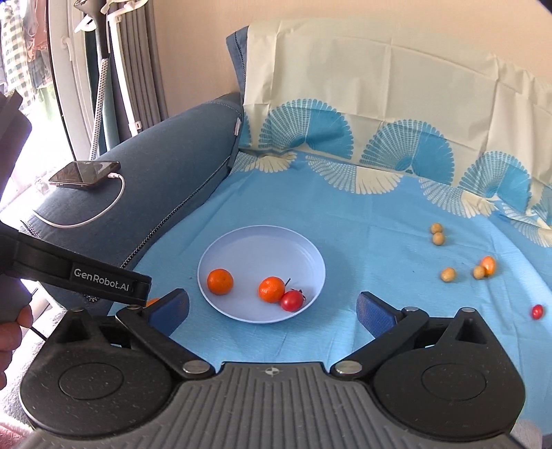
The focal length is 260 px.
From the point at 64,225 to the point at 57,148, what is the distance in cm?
89.3

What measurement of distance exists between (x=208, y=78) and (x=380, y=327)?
1.029 m

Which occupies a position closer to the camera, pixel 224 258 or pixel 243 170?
pixel 224 258

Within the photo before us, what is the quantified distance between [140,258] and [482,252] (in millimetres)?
676

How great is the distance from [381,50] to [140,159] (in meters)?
0.616

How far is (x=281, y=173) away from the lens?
653mm

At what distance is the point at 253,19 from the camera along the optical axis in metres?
0.645

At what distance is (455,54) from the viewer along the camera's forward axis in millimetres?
418

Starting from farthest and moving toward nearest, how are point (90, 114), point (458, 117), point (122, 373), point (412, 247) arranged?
point (90, 114)
point (458, 117)
point (412, 247)
point (122, 373)

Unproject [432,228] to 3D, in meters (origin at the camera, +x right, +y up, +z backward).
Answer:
(0.333, 0.007, -0.466)

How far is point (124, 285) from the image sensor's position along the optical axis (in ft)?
0.475

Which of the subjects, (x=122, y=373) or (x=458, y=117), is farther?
(x=458, y=117)

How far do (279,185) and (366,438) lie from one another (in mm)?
595

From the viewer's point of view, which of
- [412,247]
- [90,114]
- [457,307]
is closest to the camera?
[457,307]

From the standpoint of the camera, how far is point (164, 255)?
418 mm

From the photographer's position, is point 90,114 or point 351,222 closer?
point 351,222

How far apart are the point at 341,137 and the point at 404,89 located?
0.219m

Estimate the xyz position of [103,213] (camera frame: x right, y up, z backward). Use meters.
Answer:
(-0.237, 0.026, -0.305)

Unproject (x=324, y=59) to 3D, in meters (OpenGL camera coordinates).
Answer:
(0.133, 0.443, -0.551)

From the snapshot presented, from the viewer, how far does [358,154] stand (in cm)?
64.3

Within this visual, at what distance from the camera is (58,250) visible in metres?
0.114

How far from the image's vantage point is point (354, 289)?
38.5 centimetres

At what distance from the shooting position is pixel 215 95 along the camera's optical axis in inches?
35.41
